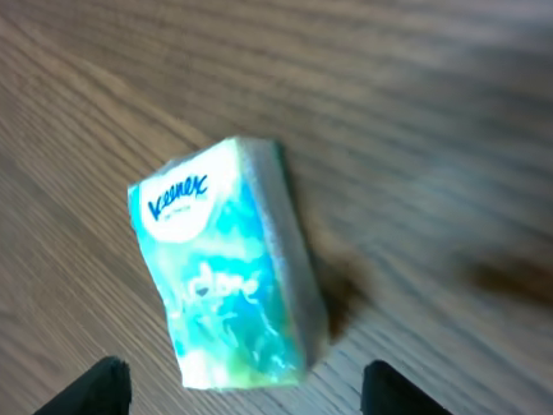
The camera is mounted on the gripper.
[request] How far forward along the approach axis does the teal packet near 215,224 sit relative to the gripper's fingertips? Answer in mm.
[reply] 42 mm
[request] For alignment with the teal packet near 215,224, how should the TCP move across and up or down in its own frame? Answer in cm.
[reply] Left 1.2 cm / up 2.1 cm
